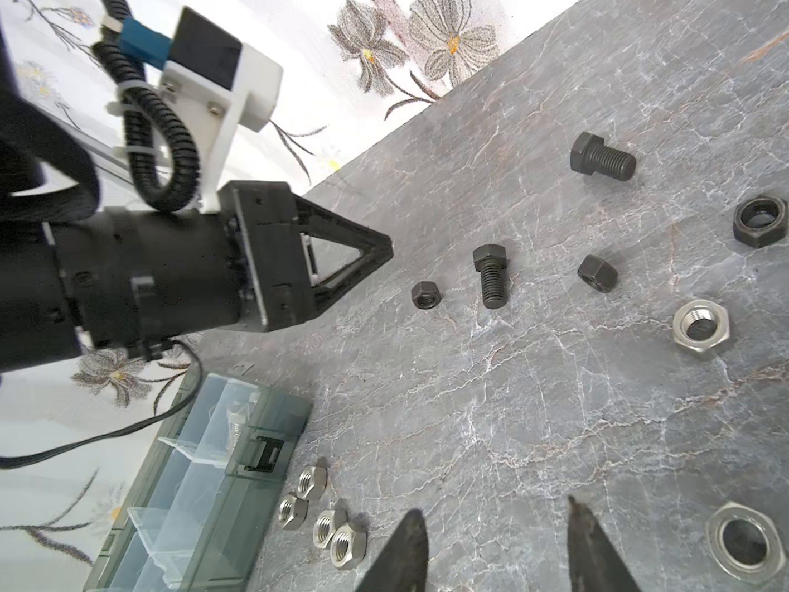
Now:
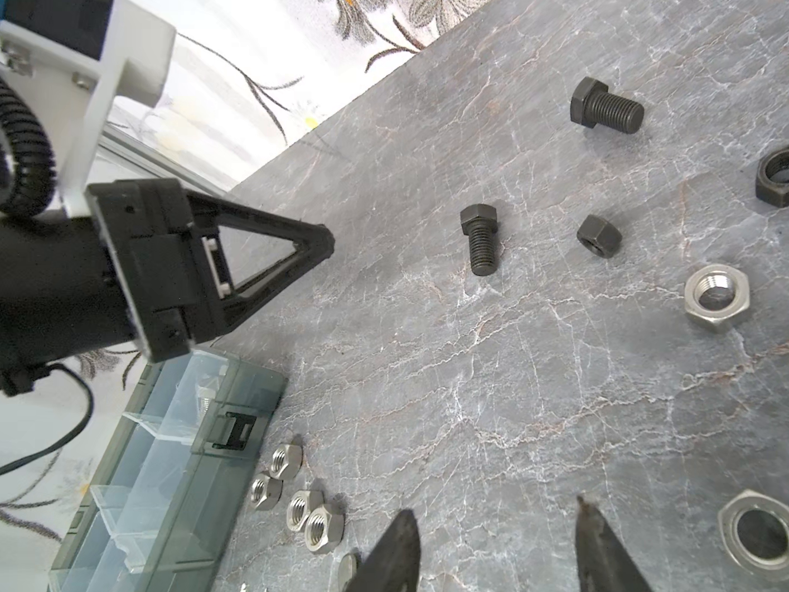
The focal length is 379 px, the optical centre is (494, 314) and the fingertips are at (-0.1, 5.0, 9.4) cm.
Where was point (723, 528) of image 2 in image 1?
[709, 536]
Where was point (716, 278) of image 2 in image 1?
[699, 312]
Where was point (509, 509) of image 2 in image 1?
[520, 524]
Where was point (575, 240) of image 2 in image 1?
[576, 276]
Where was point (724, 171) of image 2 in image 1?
[707, 215]
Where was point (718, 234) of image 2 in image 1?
[703, 271]
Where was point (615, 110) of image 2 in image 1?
[610, 160]
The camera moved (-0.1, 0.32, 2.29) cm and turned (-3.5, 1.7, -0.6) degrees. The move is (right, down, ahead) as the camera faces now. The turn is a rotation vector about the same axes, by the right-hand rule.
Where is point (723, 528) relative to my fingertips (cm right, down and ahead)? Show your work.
Match in image 1: (709, 536)
Lens distortion: small
With the camera's turn undone = (709, 536) rotated by (3.5, -1.7, 0.6) degrees = (686, 505)
Shift in x = 686 - 723 = -37 px
Pixels from centre = 686 - 494 = 192 px
Depth = (focal length * move right - pixels from centre * move ahead) / shift = (379 * (-0.1) - 192 * 2.29) / (-37) = (-37.9 - 439.68) / (-37) = -477.58 / (-37) = 12.9 cm
Right of the camera ≈ 7.8 cm
Down from the camera ≈ 6.8 cm
From the fingertips = (right, down, depth) - fingertips = (7.8, 6.8, 12.9) - (-0.1, 5.0, 9.4) = (7.9, 1.8, 3.5) cm
Is that point where the fingertips would close? no
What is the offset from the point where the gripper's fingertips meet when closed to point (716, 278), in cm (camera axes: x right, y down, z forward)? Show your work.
Match in image 1: (699, 312)
Lens distortion: small
With the camera's turn undone = (699, 312) rotated by (3.5, -1.7, 0.6) degrees = (685, 291)
Shift in x = 685 - 716 = -31 px
Pixels from centre = 685 - 494 = 191 px
Depth = (focal length * move right - pixels from centre * move ahead) / shift = (379 * (-0.1) - 191 * 2.29) / (-31) = (-37.9 - 437.39) / (-31) = -475.29 / (-31) = 15.3 cm
Right of the camera = (x - centre x) * depth / focal length = (716 - 494) * 15.3 / 379 = 9.0 cm
Down from the camera = (y - centre y) * depth / focal length = (278 - 314) * 15.3 / 379 = -1.5 cm
From the fingertips = (right, down, depth) - fingertips = (9.0, -1.5, 15.3) - (-0.1, 5.0, 9.4) = (9.1, -6.5, 5.9) cm
Is that point where the fingertips would close? no
